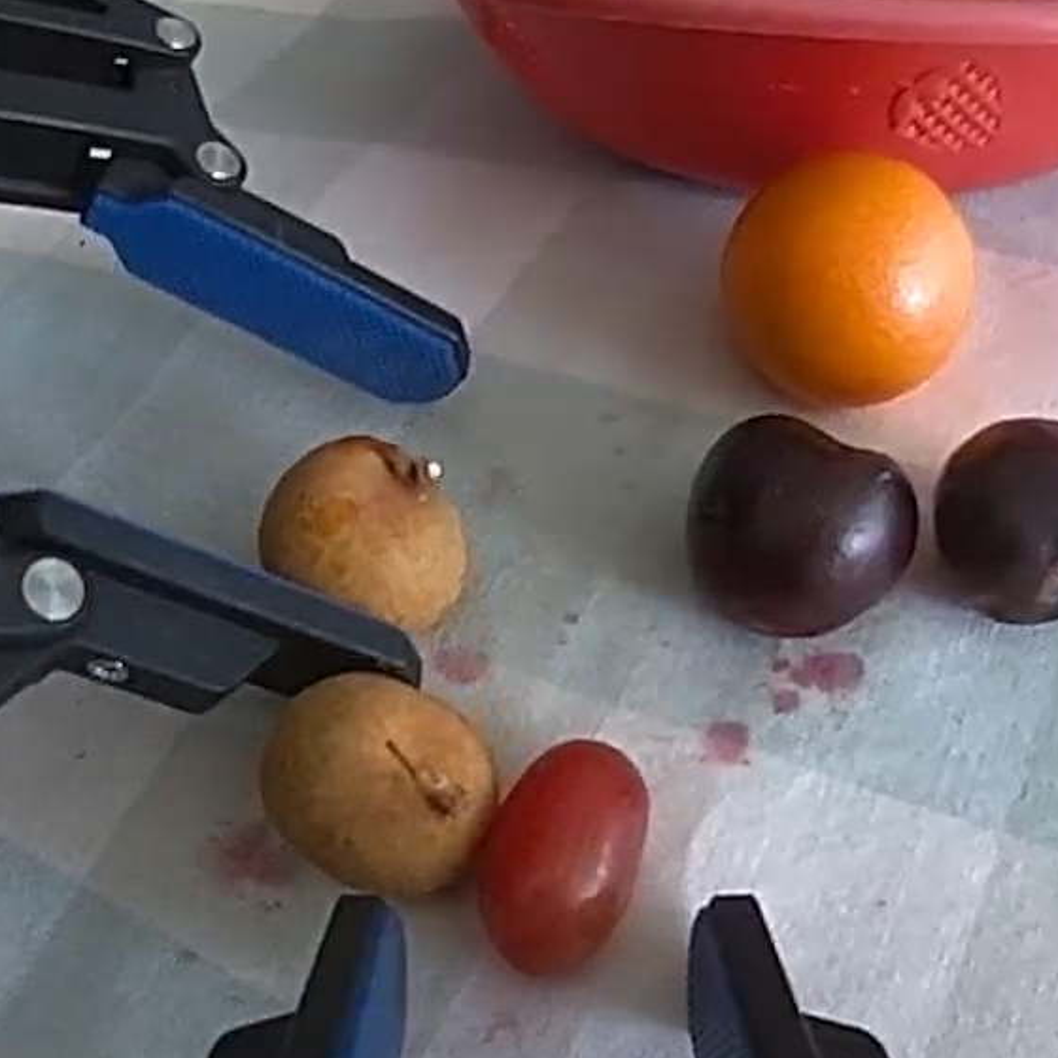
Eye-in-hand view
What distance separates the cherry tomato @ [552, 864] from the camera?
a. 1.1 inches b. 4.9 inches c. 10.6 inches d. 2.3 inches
b. 4.9 inches
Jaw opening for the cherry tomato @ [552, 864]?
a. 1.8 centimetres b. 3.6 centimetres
a. 1.8 centimetres
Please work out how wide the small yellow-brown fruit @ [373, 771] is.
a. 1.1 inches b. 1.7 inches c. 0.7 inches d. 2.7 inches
a. 1.1 inches
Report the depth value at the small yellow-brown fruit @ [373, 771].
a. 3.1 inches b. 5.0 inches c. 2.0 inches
b. 5.0 inches
